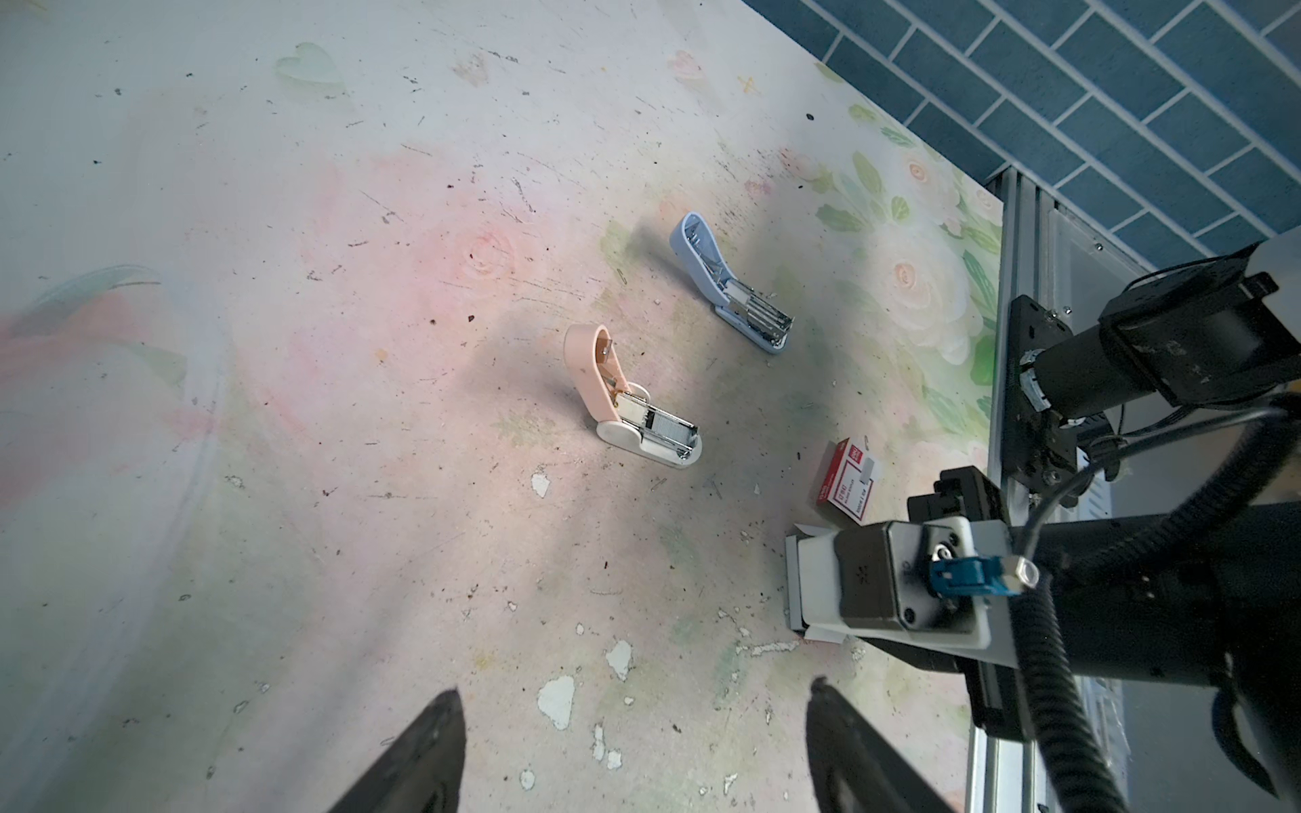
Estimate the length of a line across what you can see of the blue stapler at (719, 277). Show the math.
Real size ≈ 11.0 cm
Opposite edges: (676, 227), (783, 349)
Apparent size = √((783 − 676)² + (349 − 227)²) = 162 px
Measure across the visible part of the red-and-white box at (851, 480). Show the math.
Real size ≈ 5.0 cm
Opposite edges: (841, 511), (865, 445)
Apparent size = √((865 − 841)² + (511 − 445)²) = 70 px
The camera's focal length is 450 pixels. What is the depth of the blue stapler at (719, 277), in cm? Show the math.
Distance from the camera = focal length × real size ÷ apparent size = 450 × 11.0 ÷ 162 = 30.6 cm
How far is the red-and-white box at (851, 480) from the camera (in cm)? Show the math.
Distance from the camera = focal length × real size ÷ apparent size = 450 × 5.0 ÷ 70 = 32.1 cm
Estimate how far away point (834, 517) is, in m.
0.303
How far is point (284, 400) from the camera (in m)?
0.222
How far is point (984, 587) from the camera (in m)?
0.134
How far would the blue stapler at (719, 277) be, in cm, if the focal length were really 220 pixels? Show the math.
Distance from the camera = focal length × real size ÷ apparent size = 220 × 11.0 ÷ 162 = 14.9 cm
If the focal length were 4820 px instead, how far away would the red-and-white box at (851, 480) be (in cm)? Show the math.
Distance from the camera = focal length × real size ÷ apparent size = 4820 × 5.0 ÷ 70 = 344.3 cm
